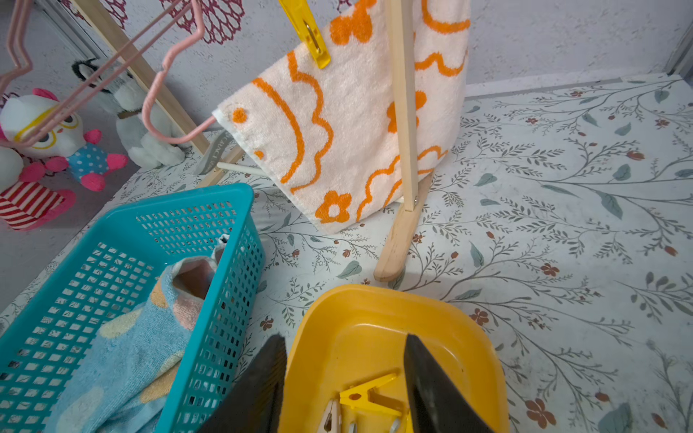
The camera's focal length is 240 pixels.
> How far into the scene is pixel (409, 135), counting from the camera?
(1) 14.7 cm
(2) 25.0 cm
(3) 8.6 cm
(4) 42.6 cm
2
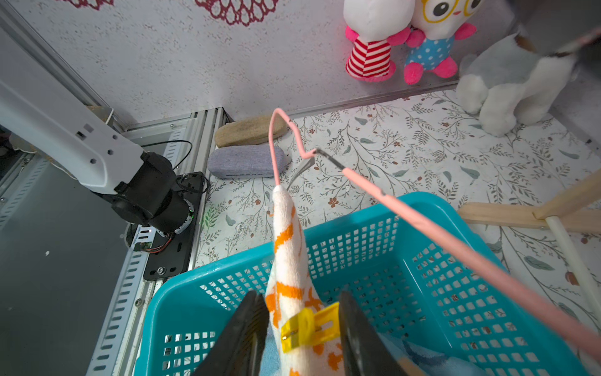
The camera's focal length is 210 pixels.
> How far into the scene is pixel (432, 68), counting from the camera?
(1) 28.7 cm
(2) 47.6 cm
2
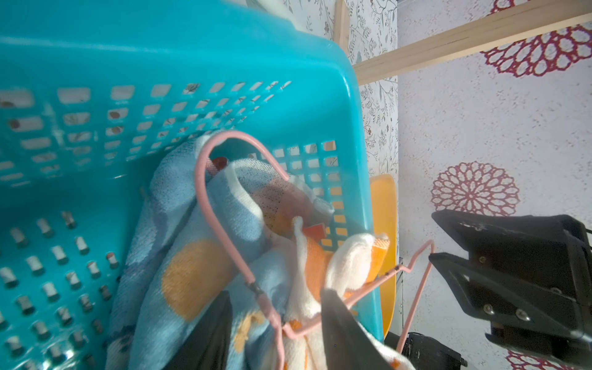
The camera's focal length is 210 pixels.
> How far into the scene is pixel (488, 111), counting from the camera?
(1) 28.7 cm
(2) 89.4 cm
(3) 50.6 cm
3
